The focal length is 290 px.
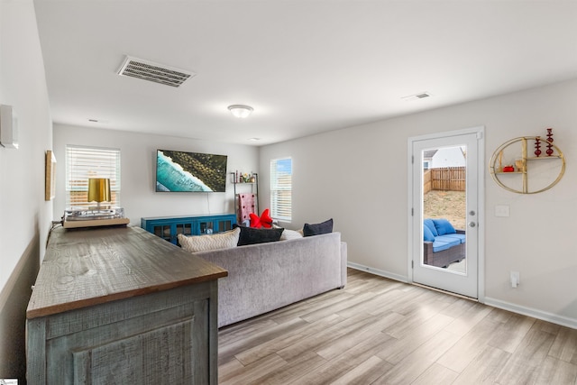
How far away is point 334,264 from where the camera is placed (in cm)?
371

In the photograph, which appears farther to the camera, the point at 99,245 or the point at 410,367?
the point at 410,367

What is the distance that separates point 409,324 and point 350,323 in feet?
1.92

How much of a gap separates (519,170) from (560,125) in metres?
0.54

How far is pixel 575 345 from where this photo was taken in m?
2.46

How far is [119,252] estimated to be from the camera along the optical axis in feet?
4.52

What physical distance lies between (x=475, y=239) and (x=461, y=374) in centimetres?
189

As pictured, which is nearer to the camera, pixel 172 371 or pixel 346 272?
pixel 172 371

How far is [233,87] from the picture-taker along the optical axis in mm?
3059

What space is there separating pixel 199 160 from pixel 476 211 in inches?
194

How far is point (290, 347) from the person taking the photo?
2404 mm

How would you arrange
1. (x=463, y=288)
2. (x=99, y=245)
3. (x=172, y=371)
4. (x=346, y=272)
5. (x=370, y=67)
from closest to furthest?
(x=172, y=371) < (x=99, y=245) < (x=370, y=67) < (x=463, y=288) < (x=346, y=272)

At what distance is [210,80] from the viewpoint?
2.86m

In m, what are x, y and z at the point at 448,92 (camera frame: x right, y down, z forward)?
(1.76, -1.10, 3.17)

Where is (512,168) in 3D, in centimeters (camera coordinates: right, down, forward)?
(241, -26, 309)

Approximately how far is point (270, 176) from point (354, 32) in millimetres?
4868

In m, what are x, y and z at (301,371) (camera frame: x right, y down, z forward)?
(0.10, 1.31, 2.11)

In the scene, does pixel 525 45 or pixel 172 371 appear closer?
pixel 172 371

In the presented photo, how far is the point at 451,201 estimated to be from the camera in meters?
3.71

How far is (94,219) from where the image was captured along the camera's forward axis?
2432 mm

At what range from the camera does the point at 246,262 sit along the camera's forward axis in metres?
2.84

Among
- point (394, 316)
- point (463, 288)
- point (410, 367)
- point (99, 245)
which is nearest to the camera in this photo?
point (99, 245)

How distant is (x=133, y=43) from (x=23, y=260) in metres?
1.66
